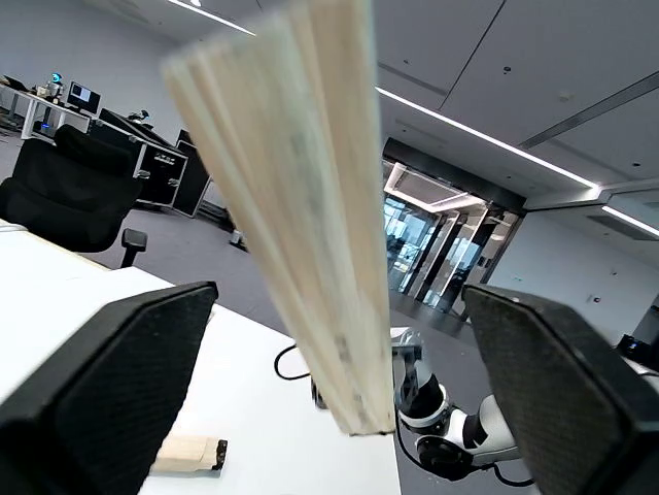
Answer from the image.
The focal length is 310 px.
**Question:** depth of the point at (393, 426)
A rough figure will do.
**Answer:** 16 centimeters

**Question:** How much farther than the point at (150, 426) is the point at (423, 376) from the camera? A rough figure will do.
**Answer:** 35 centimeters

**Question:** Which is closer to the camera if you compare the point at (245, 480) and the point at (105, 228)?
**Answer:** the point at (245, 480)

